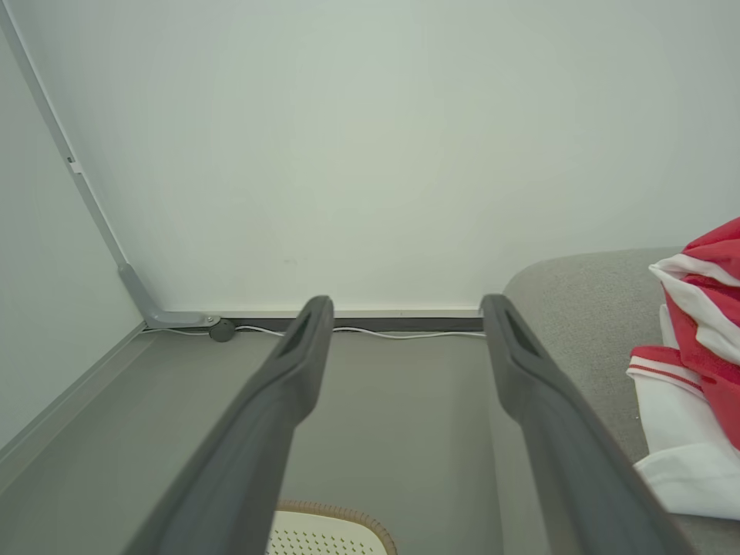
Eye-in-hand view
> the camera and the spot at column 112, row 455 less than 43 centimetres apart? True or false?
false
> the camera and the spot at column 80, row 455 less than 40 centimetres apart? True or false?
false
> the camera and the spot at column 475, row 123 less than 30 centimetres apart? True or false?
false
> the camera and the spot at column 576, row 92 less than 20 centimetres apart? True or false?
false
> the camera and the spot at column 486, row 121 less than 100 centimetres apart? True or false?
true
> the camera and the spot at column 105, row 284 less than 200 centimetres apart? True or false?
true
